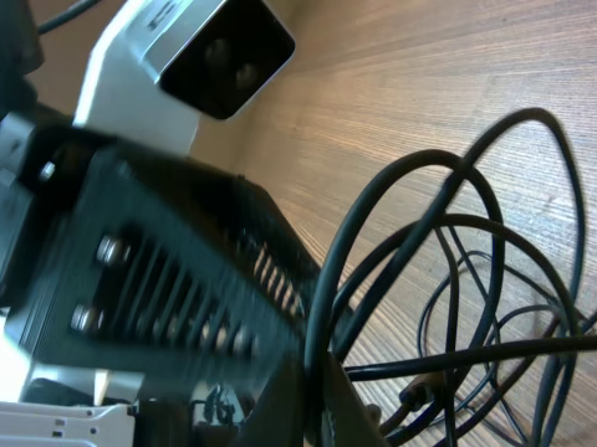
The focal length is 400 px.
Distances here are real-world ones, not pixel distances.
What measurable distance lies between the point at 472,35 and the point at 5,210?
1.339 feet

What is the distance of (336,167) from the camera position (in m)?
0.53

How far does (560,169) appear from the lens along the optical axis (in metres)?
0.27

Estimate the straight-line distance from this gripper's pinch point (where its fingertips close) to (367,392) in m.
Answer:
0.31

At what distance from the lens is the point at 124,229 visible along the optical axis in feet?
0.35

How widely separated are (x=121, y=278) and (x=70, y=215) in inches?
0.89

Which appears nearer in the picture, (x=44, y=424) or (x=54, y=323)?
(x=54, y=323)

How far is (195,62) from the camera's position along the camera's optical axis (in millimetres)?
132

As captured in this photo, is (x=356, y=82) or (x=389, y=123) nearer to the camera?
(x=389, y=123)

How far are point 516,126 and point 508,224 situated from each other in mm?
80

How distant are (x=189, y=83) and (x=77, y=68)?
73.5cm

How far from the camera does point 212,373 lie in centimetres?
10.5

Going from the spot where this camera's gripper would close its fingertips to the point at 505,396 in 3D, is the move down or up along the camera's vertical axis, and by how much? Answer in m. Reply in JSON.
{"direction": "down", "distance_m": 0.080}

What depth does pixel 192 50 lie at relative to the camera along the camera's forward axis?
12.7cm

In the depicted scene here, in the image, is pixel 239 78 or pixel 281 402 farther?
pixel 239 78

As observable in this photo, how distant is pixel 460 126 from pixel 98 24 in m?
0.68

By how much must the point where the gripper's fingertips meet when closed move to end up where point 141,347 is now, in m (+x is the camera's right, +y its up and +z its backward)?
(-0.045, 0.002, -0.014)

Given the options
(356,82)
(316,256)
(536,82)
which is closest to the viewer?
(536,82)

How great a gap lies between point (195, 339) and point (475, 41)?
389 mm

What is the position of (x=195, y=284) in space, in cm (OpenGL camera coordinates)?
(-2.7, -1.6, -10.6)

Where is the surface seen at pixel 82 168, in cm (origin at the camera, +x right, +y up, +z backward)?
(-6.1, 1.6, -11.6)

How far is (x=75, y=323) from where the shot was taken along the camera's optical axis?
0.11 metres

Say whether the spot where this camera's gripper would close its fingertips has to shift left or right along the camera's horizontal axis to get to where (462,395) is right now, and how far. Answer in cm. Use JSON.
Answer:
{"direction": "right", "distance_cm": 11.5}

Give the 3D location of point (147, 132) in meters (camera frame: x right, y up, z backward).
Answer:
(-0.054, 0.033, -0.145)

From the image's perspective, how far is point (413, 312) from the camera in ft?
1.14

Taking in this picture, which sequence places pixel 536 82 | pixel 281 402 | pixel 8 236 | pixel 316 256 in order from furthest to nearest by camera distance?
pixel 316 256 > pixel 536 82 > pixel 8 236 > pixel 281 402

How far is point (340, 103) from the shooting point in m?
0.57
